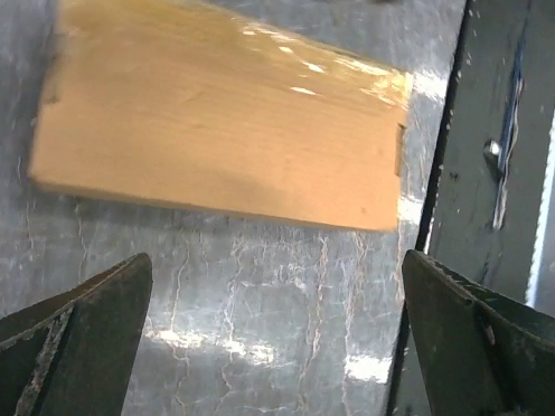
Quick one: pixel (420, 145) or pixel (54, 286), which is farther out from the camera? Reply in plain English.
When pixel (54, 286) and pixel (420, 145) are compared by camera distance, the farther is pixel (420, 145).
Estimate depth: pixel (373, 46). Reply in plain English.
Pixel (373, 46) is at a depth of 30.6 cm.
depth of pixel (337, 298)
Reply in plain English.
Along the camera's viewing axis, pixel (337, 298) is 28.8 cm out.
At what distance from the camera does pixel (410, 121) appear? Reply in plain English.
The camera sees pixel (410, 121) at a depth of 31.8 cm.
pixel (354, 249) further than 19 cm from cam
Yes
